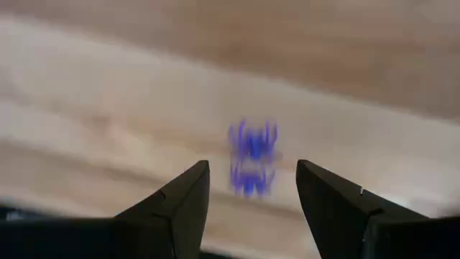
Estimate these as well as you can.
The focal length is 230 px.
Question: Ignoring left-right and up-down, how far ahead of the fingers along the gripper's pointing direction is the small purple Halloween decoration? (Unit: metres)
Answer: 0.017 meters

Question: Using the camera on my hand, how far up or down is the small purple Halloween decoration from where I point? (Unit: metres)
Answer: up: 0.006 meters

